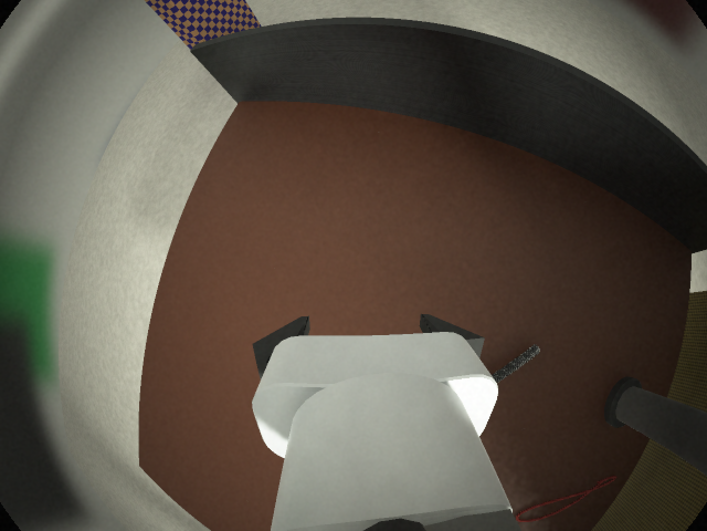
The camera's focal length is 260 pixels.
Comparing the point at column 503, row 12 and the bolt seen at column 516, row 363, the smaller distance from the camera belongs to the bolt seen at column 516, row 363.
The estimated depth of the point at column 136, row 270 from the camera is 1583 millimeters.
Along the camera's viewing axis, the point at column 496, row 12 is 1288 millimeters out.
